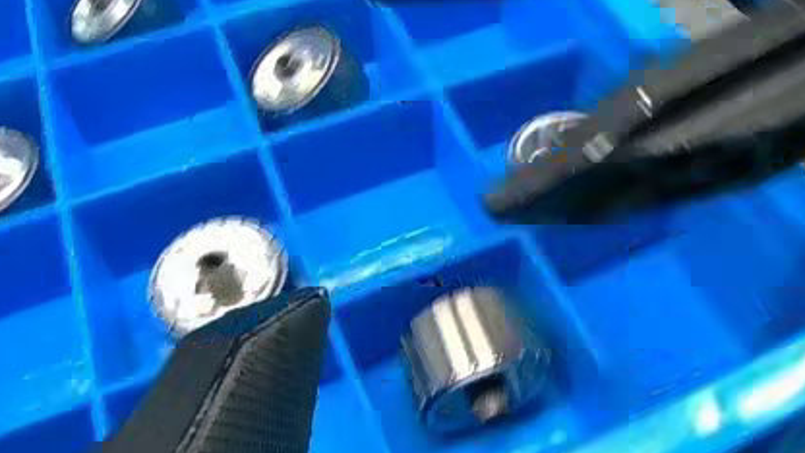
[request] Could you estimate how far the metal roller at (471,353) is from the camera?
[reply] 0.197 m
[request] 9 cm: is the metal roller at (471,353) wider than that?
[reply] no
